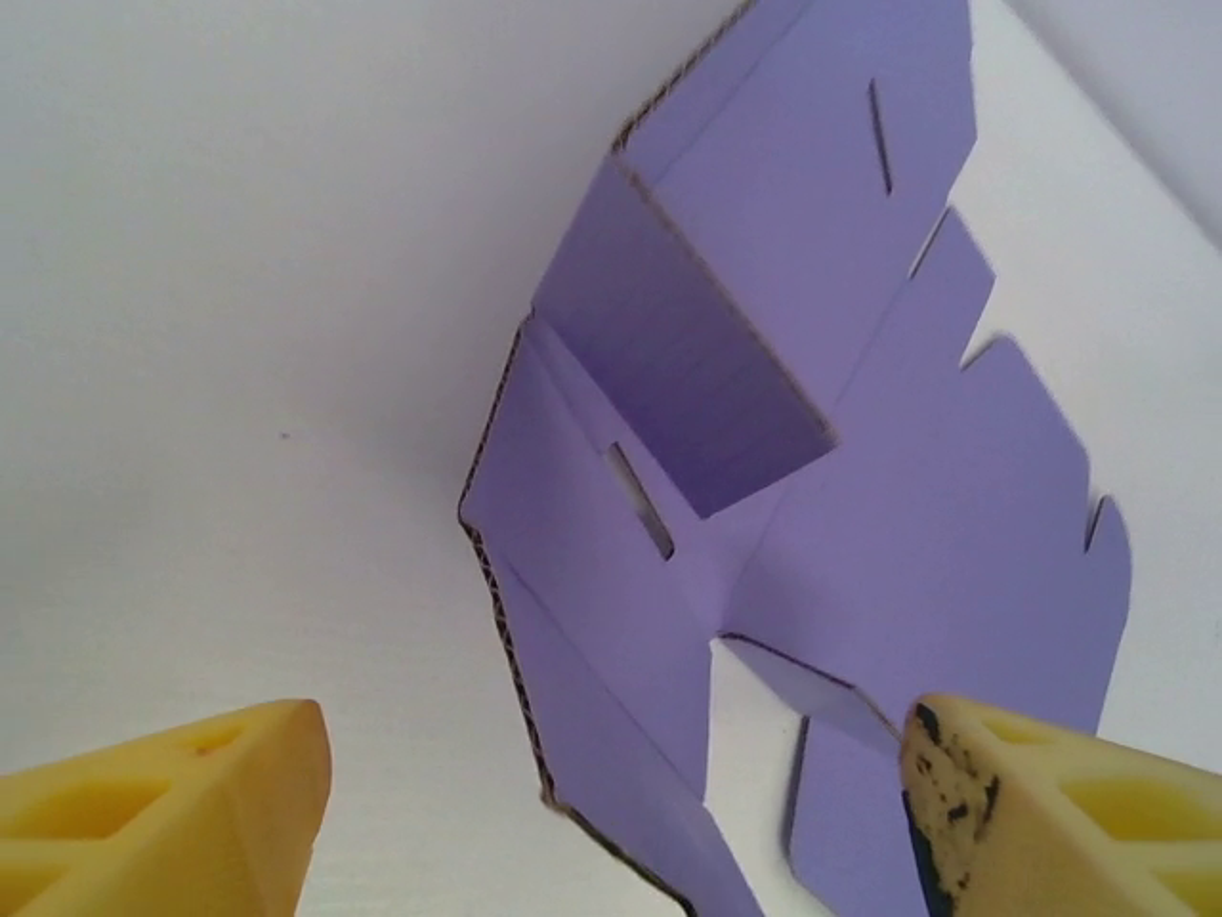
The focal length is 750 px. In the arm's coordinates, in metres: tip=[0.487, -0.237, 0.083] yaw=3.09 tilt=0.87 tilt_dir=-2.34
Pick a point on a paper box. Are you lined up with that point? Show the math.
Paper box: pixel (905, 501)
Spot straight below the gripper: (411, 679)
Offset right in the image ≈ 0.163 m
Offset up in the image ≈ 0.044 m
Image right, in the arm's axes = (cos(yaw), sin(yaw)) = (cos(3.09), sin(3.09)) = (-0.999, 0.052)
Image up, in the arm's axes = (-sin(yaw), cos(yaw)) = (-0.052, -0.999)
Move = offset right × image right + offset up × image up = 0.163 × (-0.999, 0.052) + 0.044 × (-0.052, -0.999) = (-0.165, -0.035) m
Goal = tip + move = (0.487, -0.237) + (-0.165, -0.035) = (0.322, -0.272) m
Distance to move = √((-0.165)² + (-0.035)²) = 0.169 m
Lined up (within 0.02 m)? 0.169 ≥ 0.02, so no
